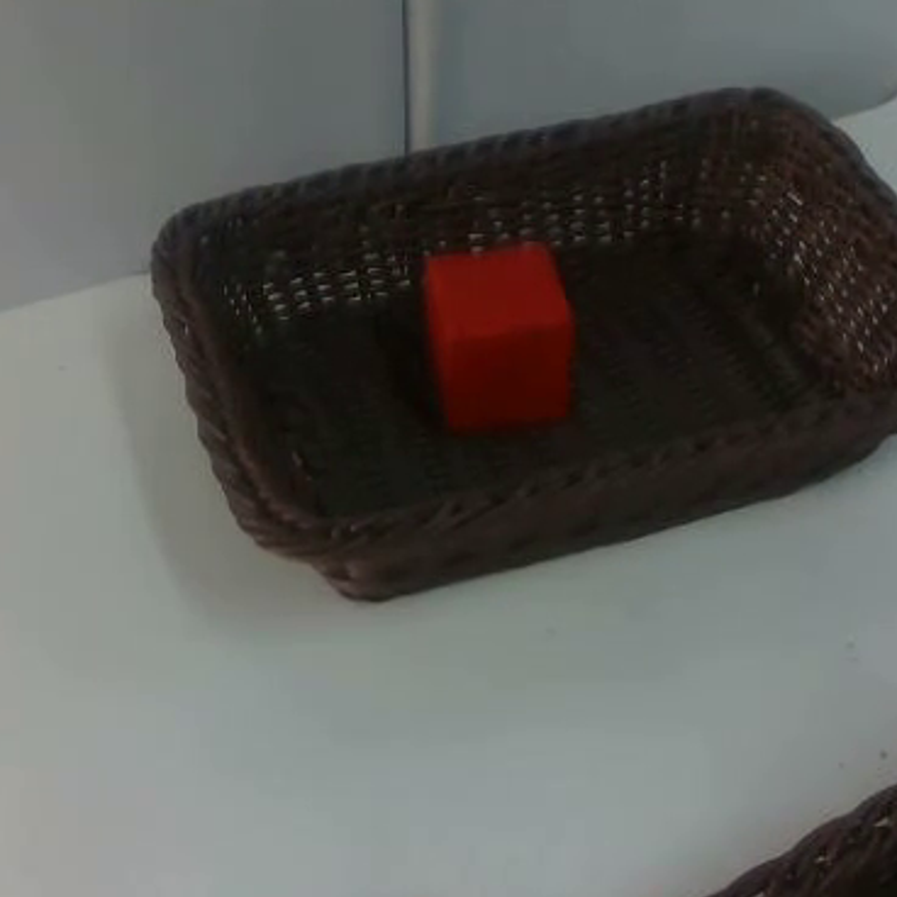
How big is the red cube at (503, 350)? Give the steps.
True span ≈ 6.8 cm
Opposite edges: (493, 252), (512, 426)
Apparent span = √((512 - 493)² + (426 - 252)²) = 175 px
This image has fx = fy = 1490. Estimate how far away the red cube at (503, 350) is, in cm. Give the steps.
Depth = focal length · true span / apparent span = 1490 · 6.8 / 175 = 57.9 cm
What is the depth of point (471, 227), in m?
0.633
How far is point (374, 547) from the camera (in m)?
0.501
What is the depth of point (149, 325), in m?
0.664
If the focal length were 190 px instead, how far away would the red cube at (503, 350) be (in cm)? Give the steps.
Depth = focal length · true span / apparent span = 190 · 6.8 / 175 = 7.4 cm
